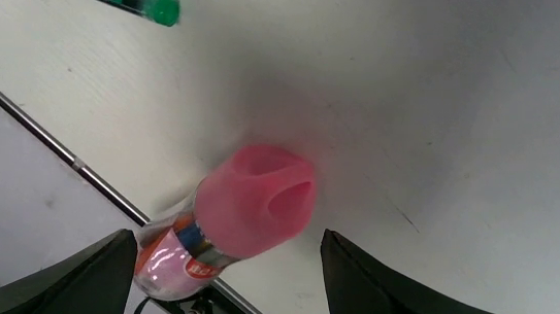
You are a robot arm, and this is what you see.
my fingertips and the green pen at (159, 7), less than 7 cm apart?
no

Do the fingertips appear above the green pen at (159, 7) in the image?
no

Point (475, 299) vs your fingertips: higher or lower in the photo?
lower

